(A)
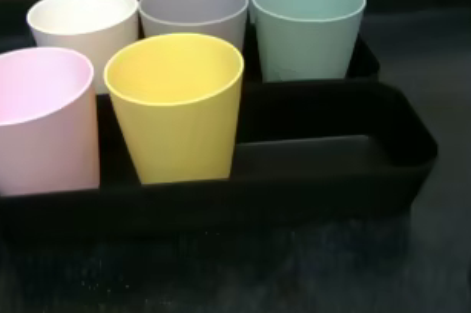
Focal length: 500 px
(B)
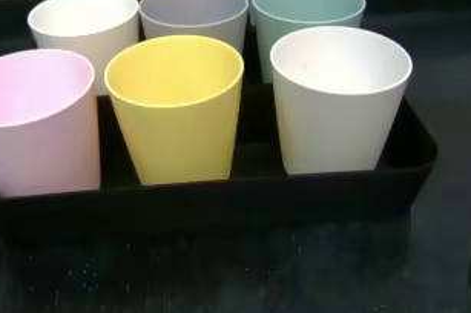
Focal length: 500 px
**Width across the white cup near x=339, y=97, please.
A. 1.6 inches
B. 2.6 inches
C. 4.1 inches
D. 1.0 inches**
B

